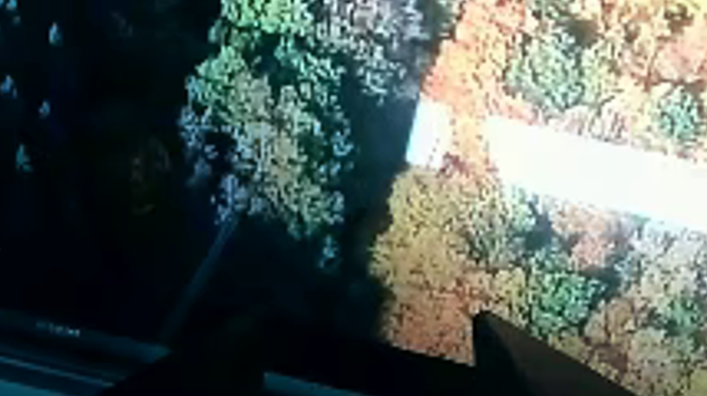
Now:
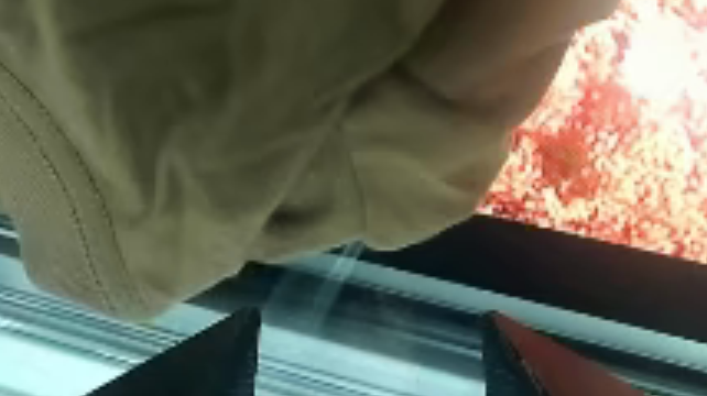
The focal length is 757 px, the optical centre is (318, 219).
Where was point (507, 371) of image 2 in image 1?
on the gripper
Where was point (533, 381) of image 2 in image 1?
on the gripper
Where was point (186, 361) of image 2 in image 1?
on the gripper
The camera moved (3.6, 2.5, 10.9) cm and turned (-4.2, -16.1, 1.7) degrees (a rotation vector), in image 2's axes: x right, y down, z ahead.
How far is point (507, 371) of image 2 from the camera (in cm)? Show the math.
Match in image 1: it moves with the camera, so can't triangulate
Estimated depth ~ 15.4 cm
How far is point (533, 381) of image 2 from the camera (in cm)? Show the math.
Match in image 1: it moves with the camera, so can't triangulate
Estimated depth ~ 13.7 cm
